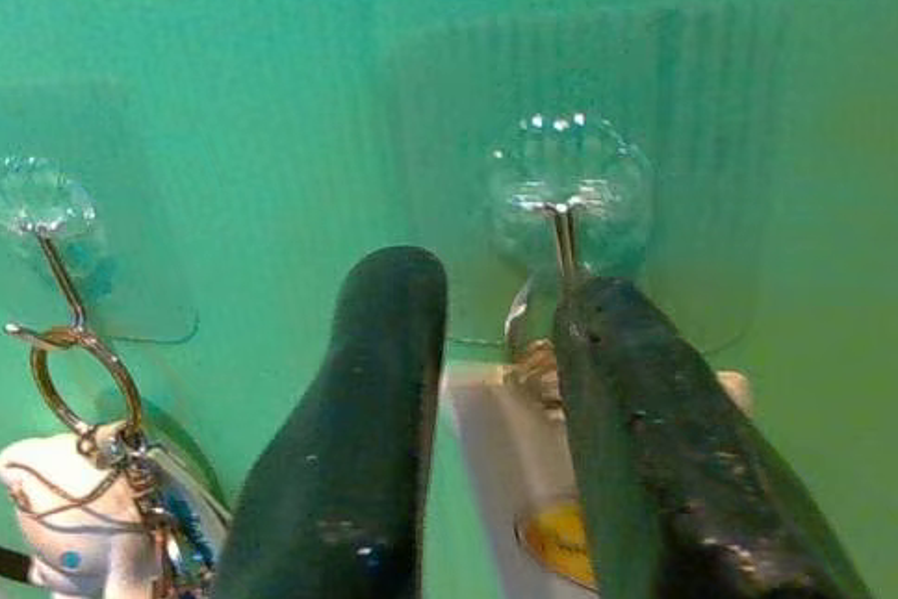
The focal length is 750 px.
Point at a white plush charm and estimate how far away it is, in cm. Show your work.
Pixel: (89, 540)
Edge pixels: (33, 550), (140, 516)
Size in pixels = √((140 − 33)² + (550 − 516)²) = 112 px
Physical size ≈ 2.5 cm
Depth = focal length × physical size / size in pixels = 750 × 2.5 / 112 = 16.7 cm
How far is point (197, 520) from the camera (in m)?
0.169
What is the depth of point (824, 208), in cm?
10.3
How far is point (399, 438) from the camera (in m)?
0.066
